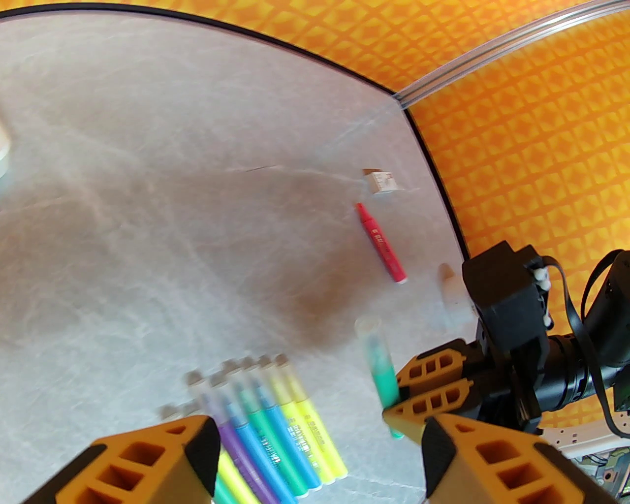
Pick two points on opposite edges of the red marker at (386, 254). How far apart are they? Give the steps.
Real span: about 12.0 cm
Endpoints: (358, 203), (402, 283)
Span in pixels = sqrt((402 - 358)^2 + (283 - 203)^2) = 91 px
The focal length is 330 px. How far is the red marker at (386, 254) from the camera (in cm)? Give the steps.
Distance from the camera = focal length * real span / span in pixels = 330 * 12.0 / 91 = 43.5 cm
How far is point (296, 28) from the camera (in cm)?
43.9
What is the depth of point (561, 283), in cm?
57.7
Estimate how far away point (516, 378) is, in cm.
17.6
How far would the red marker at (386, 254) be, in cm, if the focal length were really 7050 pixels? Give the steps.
Distance from the camera = focal length * real span / span in pixels = 7050 * 12.0 / 91 = 929.7 cm
